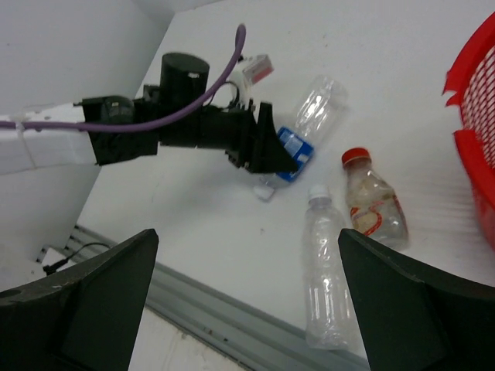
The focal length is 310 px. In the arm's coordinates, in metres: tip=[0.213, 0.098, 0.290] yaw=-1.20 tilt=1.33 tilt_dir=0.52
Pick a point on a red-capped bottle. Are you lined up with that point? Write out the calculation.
Red-capped bottle: pixel (373, 207)
Going straight down, the gripper lands at: (372, 294)
Offset right in the picture ≈ 0.026 m
Offset up in the picture ≈ 0.097 m
Picture right, in the arm's axes = (cos(yaw), sin(yaw)) = (cos(-1.20), sin(-1.20)) = (0.362, -0.932)
Picture up, in the arm's axes = (-sin(yaw), cos(yaw)) = (0.932, 0.362)
Move = offset right × picture right + offset up × picture up = 0.026 × (0.362, -0.932) + 0.097 × (0.932, 0.362) = (0.100, 0.011) m
Goal = tip + move = (0.213, 0.098) + (0.100, 0.011) = (0.313, 0.109) m
Length of the move = √(0.100² + 0.011²) = 0.101 m
Lined up (within 0.02 m)? 0.101 ≥ 0.02, so no
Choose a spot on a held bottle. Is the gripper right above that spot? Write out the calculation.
Held bottle: pixel (298, 148)
Going straight down, the gripper lands at: (372, 294)
Offset right in the picture ≈ -0.061 m
Offset up in the picture ≈ 0.208 m
Picture right, in the arm's axes = (cos(yaw), sin(yaw)) = (cos(-1.20), sin(-1.20)) = (0.362, -0.932)
Picture up, in the arm's axes = (-sin(yaw), cos(yaw)) = (0.932, 0.362)
Move = offset right × picture right + offset up × picture up = -0.061 × (0.362, -0.932) + 0.208 × (0.932, 0.362) = (0.172, 0.132) m
Goal = tip + move = (0.213, 0.098) + (0.172, 0.132) = (0.385, 0.230) m
Length of the move = √(0.172² + 0.132²) = 0.217 m
Lined up (within 0.02 m)? 0.217 ≥ 0.02, so no
